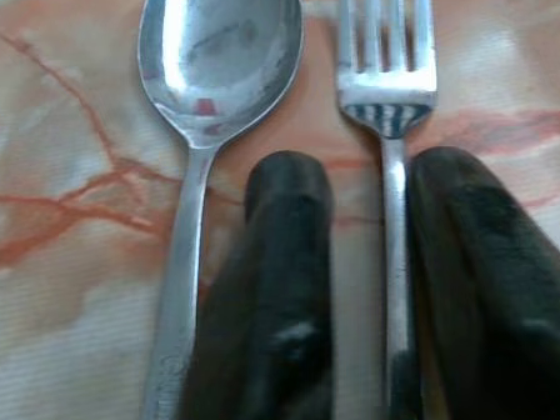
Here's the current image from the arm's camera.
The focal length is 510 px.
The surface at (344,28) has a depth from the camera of 131mm.
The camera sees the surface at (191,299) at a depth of 101mm.
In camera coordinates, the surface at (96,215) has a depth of 117mm.
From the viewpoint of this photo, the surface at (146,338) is 102mm away.
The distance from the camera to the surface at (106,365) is 100mm.
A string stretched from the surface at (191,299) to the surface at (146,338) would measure 12mm.
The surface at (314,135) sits 119mm from the camera.
